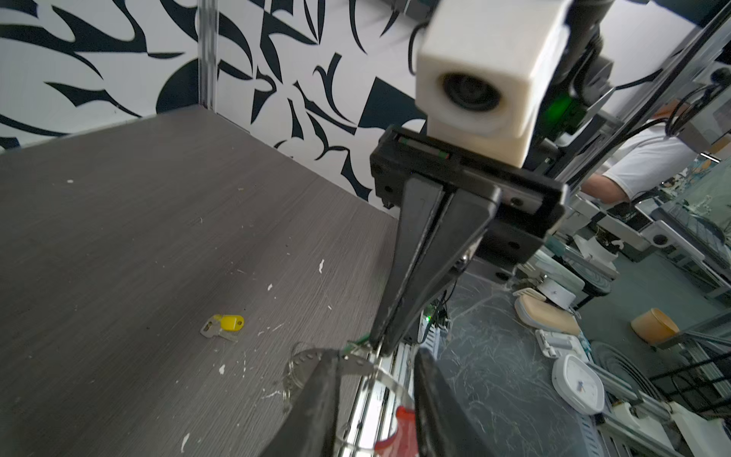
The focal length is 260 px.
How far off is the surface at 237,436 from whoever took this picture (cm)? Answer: 31.4 cm
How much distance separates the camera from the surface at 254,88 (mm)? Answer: 765 mm
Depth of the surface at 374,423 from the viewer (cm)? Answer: 37.9 cm
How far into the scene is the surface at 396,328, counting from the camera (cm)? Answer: 11.3 cm
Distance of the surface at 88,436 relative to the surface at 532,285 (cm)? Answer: 89.7 cm
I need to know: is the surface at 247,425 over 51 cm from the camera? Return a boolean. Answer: False
